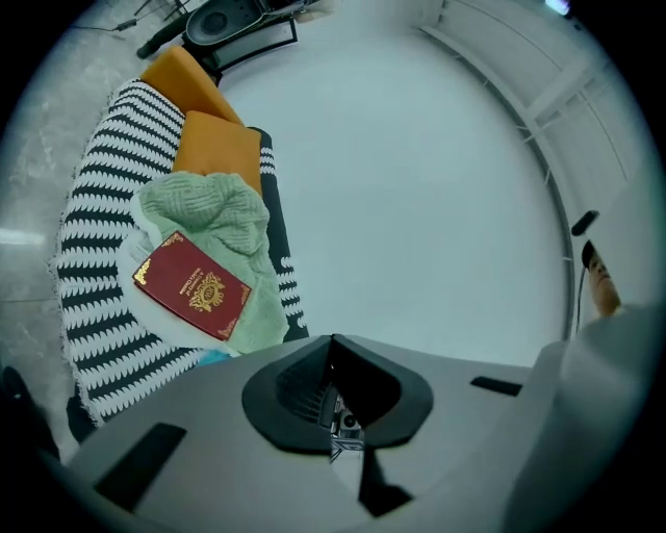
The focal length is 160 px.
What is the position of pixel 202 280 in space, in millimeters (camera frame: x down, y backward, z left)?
(44, -334, 319)

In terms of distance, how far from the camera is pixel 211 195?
362 millimetres

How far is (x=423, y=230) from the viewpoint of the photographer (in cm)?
65.1

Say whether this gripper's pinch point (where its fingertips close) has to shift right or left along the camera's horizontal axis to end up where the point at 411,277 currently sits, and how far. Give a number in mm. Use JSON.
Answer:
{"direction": "right", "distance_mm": 357}

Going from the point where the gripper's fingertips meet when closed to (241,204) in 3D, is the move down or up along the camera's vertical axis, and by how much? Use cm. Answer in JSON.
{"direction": "up", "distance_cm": 23.2}

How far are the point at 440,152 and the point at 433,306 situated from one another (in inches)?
32.04

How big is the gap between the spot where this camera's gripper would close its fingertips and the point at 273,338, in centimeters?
46.5

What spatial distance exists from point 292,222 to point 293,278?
26.3 centimetres

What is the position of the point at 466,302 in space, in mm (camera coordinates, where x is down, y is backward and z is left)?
(192, -614, -671)

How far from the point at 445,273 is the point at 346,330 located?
0.532m

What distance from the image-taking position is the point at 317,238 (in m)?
0.700

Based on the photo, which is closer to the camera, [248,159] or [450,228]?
[248,159]

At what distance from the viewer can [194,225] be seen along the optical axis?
15.08 inches

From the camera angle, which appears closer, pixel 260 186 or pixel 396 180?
pixel 260 186

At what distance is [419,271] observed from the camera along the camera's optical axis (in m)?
0.647

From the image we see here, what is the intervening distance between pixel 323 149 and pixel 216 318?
860 mm

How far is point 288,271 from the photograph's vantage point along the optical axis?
0.651 m

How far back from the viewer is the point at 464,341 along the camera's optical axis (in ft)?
1.991

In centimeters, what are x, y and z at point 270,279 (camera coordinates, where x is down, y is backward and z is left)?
(6.1, -56.8, 22.1)

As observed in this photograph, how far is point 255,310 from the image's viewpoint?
1.588ft

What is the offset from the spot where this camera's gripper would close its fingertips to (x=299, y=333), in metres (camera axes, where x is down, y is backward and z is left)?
(0.241, -0.508, 0.133)

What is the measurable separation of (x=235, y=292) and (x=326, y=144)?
0.813m

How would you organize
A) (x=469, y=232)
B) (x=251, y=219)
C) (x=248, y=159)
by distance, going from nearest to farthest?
1. (x=251, y=219)
2. (x=248, y=159)
3. (x=469, y=232)

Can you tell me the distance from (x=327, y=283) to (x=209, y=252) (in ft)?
1.527

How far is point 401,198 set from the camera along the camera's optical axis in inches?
26.22

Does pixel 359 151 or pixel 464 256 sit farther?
pixel 359 151

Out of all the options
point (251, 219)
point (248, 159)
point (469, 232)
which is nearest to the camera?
point (251, 219)
